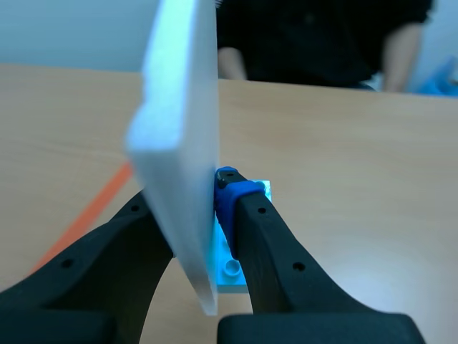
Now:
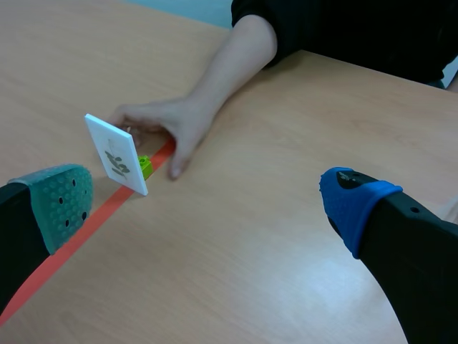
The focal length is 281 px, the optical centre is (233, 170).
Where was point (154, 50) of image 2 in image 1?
[57, 109]
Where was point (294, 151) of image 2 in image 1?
hidden
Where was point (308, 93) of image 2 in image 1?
[251, 121]
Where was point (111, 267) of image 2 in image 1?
out of view
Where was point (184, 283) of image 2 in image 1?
out of view
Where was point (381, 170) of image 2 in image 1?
[364, 192]
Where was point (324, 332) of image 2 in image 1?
out of view
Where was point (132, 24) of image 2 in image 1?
[30, 86]
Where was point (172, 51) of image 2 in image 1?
[81, 107]
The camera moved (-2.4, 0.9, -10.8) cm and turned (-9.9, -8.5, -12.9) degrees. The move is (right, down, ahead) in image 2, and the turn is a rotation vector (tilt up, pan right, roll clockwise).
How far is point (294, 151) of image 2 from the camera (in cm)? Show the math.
Match in image 1: hidden, so can't triangulate
Estimated depth ≈ 41.8 cm
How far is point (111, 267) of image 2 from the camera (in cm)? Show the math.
Match in image 1: out of view, so can't triangulate
Estimated depth ≈ 29.8 cm
